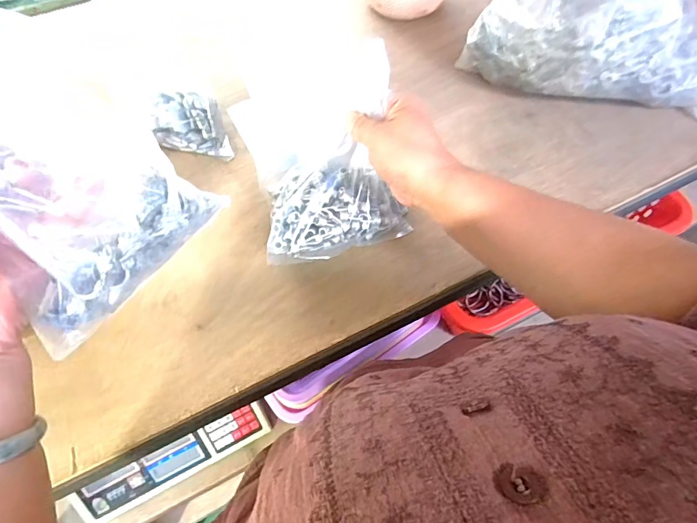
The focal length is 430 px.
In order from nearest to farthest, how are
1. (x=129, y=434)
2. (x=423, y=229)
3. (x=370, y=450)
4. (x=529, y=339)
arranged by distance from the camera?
1. (x=370, y=450)
2. (x=529, y=339)
3. (x=129, y=434)
4. (x=423, y=229)

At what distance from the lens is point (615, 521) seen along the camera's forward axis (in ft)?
0.435

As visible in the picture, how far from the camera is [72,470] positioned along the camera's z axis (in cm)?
31.4

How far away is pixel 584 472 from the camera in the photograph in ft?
0.480

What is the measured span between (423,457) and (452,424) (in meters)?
0.020

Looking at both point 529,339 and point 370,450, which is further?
point 529,339

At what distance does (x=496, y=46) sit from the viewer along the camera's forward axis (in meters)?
0.463

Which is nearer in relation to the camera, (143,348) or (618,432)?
(618,432)

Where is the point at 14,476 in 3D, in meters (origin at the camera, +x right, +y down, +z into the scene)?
(-0.167, 0.108, 0.216)

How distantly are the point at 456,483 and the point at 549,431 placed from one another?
42 millimetres

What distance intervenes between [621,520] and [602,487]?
0.034 ft

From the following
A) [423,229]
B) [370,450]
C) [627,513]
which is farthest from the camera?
[423,229]

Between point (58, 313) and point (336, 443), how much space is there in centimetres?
18.0

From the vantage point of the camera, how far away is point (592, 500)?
0.139 meters

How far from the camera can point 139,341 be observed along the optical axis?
1.178 feet

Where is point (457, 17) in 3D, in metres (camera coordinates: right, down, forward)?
(0.145, -0.323, 0.571)

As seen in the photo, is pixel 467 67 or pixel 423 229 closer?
pixel 423 229

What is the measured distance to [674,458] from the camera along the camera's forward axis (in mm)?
140

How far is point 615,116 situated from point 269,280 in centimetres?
41.4

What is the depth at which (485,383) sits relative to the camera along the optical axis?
19.5 cm

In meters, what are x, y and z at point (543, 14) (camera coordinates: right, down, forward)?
(0.190, -0.240, 0.419)

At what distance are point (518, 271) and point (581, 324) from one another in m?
0.112

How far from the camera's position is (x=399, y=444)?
16.7 cm
